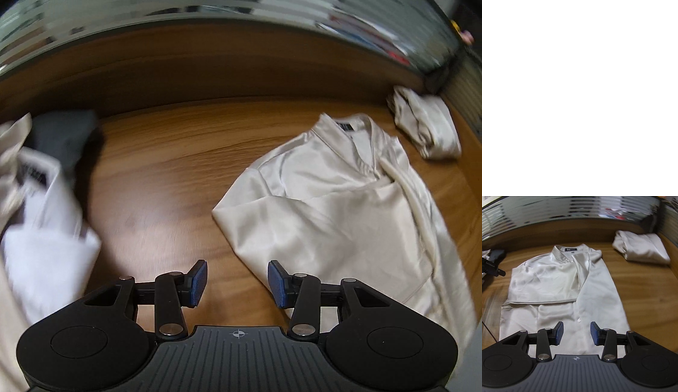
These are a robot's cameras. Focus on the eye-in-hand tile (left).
(1) Tell me: the dark garment near [66, 136] or the spot at [376, 195], which is nearer the camera?
Solution: dark garment near [66, 136]
(2) What depth does the camera see the spot at [309, 46] at, in m? Just the number.
Solution: 0.258
(3) The spot at [102, 335] closer than 0.09m to the lens? Write 1 for yes and 0 for no.
Solution: 1
(4) Give the depth of the spot at [354, 274] relative to the camera. Give it in m. Just the number.
Solution: 0.208
(5) distance from camera to the spot at [219, 181], in m? Just the number.
Solution: 0.238
(6) Find the depth of the spot at [58, 173]. Give it in m. Just the number.
Solution: 0.138
(7) What is the distance between the camera and the spot at [173, 20], in m? Just the number.
Solution: 0.180
(8) What's the straight distance from the spot at [173, 20] over to the dark garment near [66, 136], in m? Just the number.
Solution: 0.177
